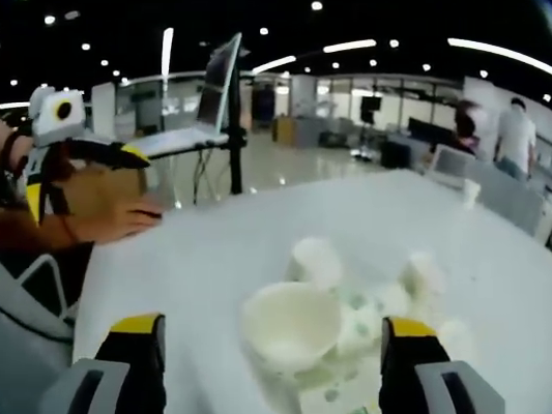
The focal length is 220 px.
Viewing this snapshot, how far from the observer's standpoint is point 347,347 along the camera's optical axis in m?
0.159

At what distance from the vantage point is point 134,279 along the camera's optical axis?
0.865 ft

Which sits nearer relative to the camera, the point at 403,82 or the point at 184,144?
the point at 184,144

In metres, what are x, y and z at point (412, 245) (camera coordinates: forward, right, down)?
(0.361, 0.264, 0.070)

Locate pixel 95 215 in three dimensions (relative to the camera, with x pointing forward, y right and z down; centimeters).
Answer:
(33.6, -36.4, 1.0)

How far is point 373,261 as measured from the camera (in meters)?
0.323

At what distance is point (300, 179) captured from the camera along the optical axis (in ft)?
10.549

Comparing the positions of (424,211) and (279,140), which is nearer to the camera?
(424,211)

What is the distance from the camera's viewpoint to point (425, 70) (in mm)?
3361

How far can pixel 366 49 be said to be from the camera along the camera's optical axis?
3.818m

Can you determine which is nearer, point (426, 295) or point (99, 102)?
point (426, 295)

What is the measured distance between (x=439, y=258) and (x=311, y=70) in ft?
19.515

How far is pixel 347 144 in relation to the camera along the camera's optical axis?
4816mm

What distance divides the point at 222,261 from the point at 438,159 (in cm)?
207.4

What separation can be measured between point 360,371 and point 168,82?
613.2 cm

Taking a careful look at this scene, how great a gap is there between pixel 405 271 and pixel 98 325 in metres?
0.372

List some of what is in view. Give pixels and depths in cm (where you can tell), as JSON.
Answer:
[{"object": "white tabletop", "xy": [198, 270], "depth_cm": 29.6}, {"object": "white paper cups", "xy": [338, 327]}]

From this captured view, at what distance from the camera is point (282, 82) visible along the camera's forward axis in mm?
5106
